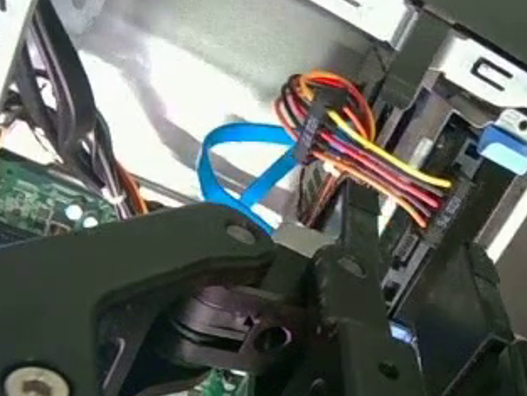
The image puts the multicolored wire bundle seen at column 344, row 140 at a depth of 0.21 m.
